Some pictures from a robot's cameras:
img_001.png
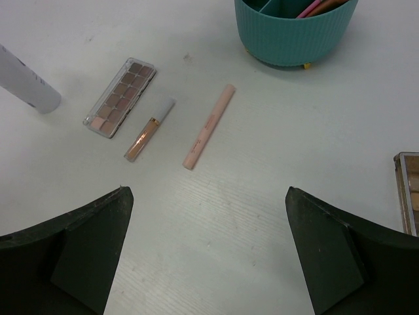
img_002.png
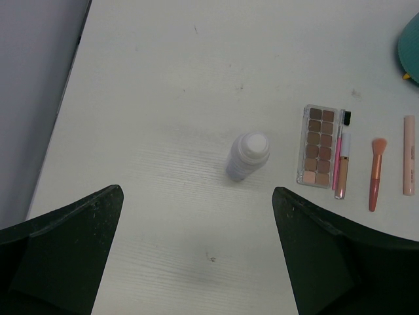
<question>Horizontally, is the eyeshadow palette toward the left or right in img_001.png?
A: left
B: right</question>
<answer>A</answer>
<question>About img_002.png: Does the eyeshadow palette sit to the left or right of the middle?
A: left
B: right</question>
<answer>B</answer>
